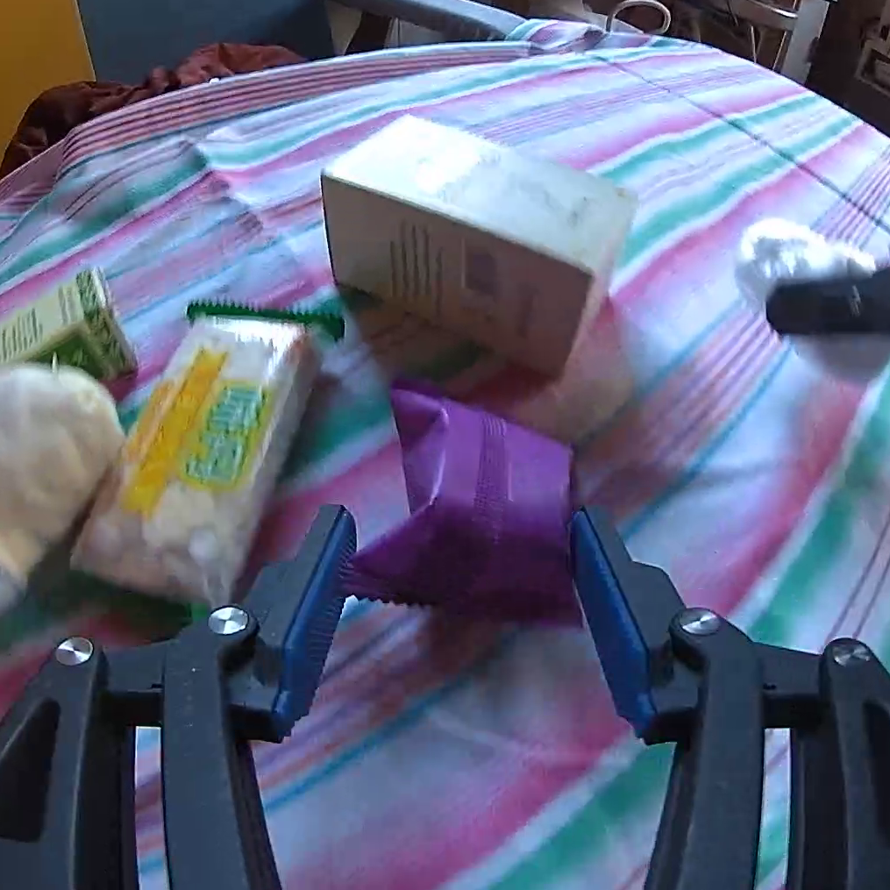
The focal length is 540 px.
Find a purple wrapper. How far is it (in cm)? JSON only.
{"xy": [480, 543], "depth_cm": 10.8}
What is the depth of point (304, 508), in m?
0.14
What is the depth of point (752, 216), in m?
0.25
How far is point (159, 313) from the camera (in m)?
0.19
